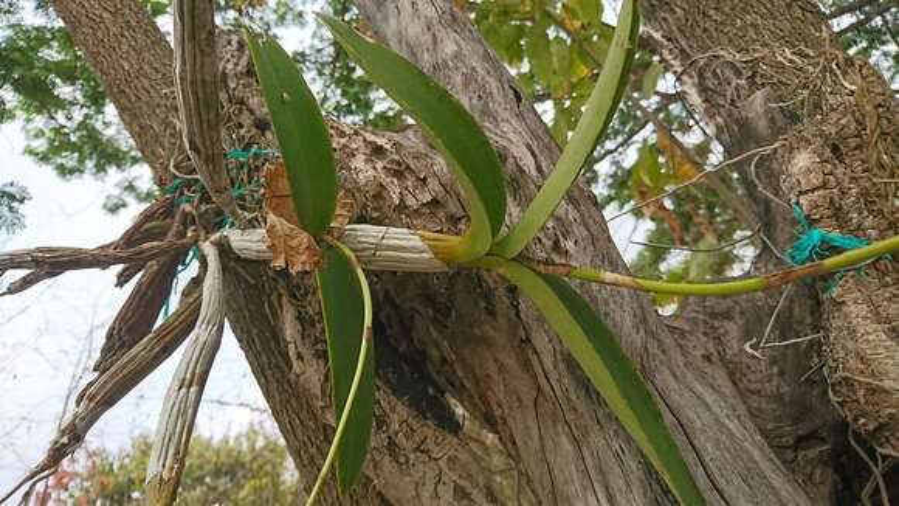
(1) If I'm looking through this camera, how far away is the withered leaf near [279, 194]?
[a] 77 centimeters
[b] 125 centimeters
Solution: a
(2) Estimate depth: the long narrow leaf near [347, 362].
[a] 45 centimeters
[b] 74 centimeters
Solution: b
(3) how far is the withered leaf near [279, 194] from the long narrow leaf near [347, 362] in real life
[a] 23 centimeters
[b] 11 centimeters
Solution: b
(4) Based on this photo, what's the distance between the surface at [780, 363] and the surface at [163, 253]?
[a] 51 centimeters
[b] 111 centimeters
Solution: a
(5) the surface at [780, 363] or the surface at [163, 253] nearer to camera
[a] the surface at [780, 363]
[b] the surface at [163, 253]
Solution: b
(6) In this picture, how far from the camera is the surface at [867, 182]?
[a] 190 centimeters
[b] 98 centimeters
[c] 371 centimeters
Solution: b
